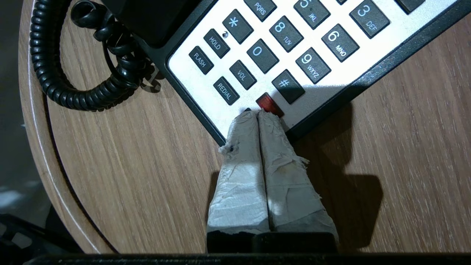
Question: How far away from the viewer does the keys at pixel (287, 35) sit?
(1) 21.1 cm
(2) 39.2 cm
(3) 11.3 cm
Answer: (3) 11.3 cm

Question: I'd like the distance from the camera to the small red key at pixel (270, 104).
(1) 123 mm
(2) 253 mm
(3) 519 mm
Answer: (1) 123 mm

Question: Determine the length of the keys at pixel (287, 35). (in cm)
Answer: 1.5 cm.

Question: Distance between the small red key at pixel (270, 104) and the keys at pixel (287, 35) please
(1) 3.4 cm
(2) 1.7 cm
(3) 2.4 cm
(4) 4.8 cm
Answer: (1) 3.4 cm

